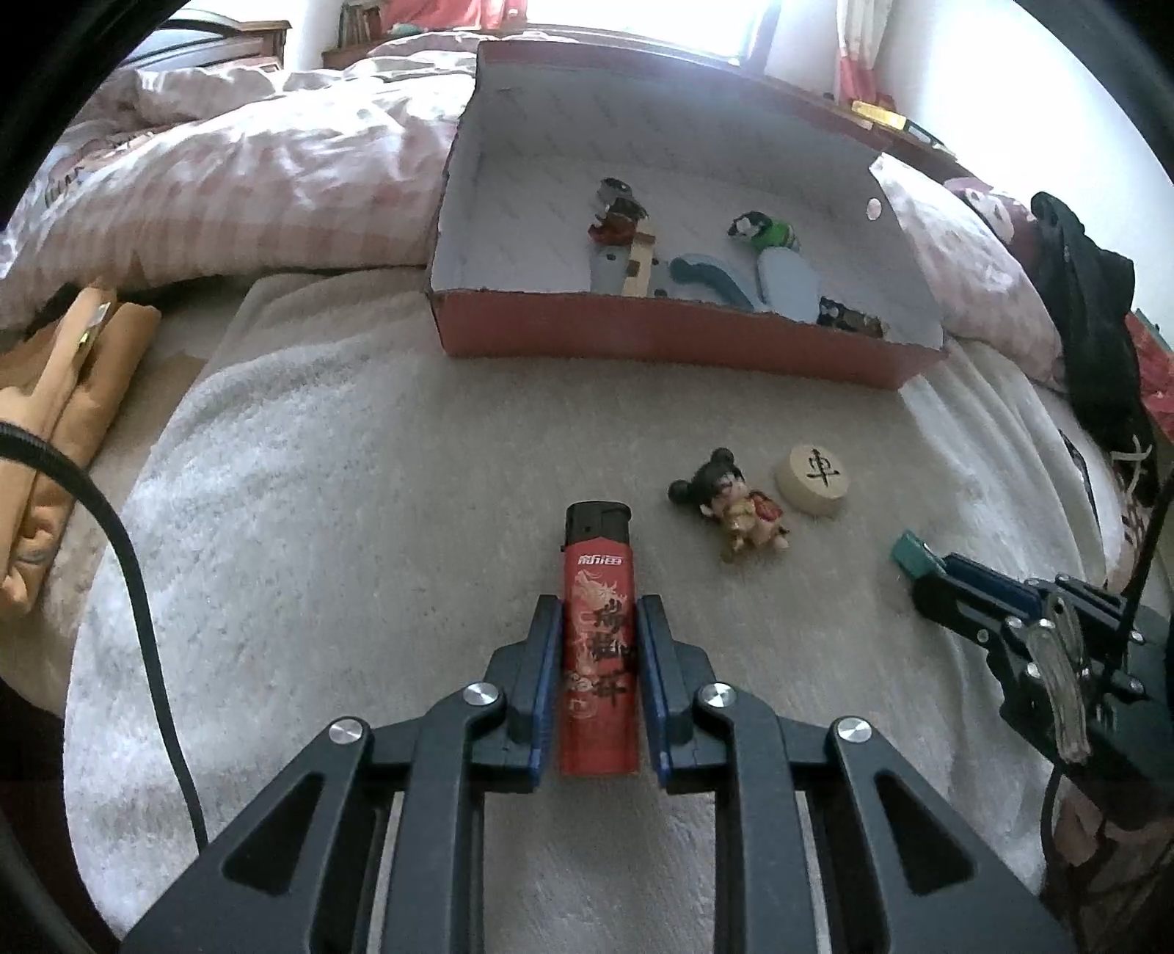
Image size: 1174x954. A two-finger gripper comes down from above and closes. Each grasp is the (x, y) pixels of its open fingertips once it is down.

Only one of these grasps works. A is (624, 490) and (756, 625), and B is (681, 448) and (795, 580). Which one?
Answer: B

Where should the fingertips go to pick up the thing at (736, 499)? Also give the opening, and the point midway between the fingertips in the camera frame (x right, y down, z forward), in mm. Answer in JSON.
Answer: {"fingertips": [[665, 462], [793, 580]], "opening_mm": 64, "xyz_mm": [47, 10, 155]}

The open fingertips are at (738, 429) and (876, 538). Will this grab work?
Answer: Yes

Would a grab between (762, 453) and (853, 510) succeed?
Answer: Yes

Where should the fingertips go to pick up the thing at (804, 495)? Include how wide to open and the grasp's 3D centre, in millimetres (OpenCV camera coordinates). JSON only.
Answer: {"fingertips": [[762, 446], [854, 524]], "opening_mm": 52, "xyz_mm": [89, -3, 173]}

